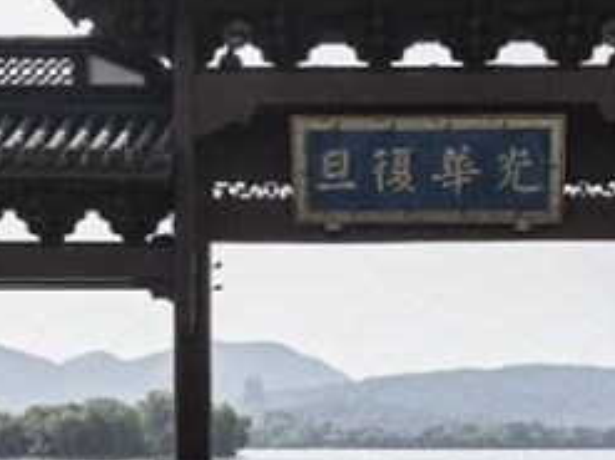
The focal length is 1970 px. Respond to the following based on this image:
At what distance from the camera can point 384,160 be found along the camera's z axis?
18.0 meters

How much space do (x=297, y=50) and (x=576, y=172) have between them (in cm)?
289

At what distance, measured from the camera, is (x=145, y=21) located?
18738mm

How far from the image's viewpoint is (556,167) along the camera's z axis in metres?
17.9

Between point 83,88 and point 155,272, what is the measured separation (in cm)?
203

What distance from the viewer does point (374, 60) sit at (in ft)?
61.6

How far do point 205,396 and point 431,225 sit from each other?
2.62 metres

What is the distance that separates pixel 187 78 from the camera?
720 inches

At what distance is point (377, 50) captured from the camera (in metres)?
18.7

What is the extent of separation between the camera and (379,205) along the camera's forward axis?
59.2ft

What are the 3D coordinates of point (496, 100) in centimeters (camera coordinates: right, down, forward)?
(173, -119, 1800)

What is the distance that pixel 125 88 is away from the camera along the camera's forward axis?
19.1m

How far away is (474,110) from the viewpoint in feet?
59.2

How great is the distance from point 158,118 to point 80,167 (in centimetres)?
122

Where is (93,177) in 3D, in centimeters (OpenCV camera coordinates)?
(-192, -47, 1795)

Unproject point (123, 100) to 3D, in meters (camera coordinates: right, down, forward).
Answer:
(-1.75, -1.24, 19.05)

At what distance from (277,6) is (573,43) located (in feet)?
9.21

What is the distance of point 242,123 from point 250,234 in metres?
1.04
